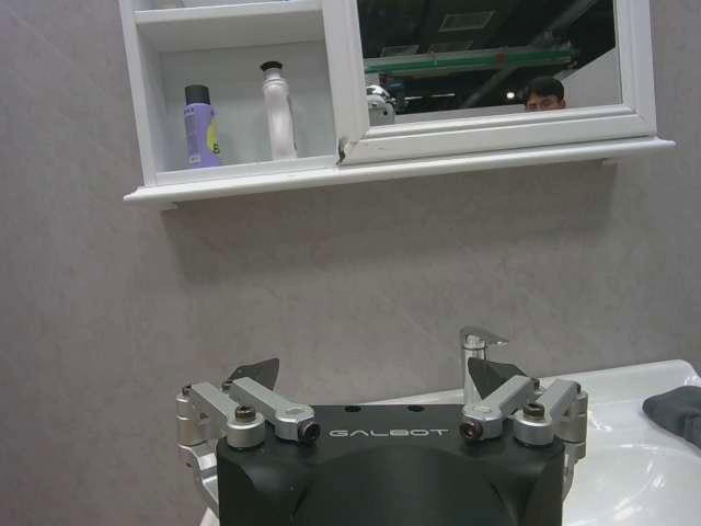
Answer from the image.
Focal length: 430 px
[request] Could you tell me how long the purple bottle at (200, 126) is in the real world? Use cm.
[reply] 11.8 cm.
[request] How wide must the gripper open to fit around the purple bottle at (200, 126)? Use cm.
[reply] 4.2 cm.
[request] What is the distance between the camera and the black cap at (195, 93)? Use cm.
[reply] 60.7 cm.
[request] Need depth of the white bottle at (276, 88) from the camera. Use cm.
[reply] 61.7 cm.
